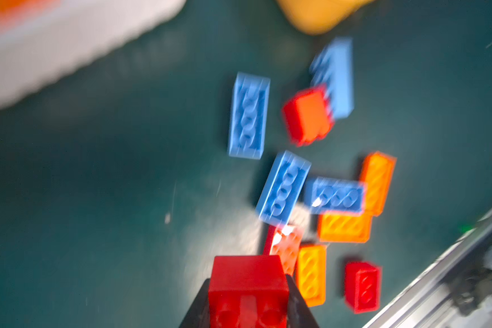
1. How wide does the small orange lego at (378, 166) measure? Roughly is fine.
Something like 40 mm.
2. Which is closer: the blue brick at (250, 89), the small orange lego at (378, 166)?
The blue brick is nearer.
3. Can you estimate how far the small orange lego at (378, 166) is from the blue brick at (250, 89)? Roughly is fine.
It's about 178 mm.
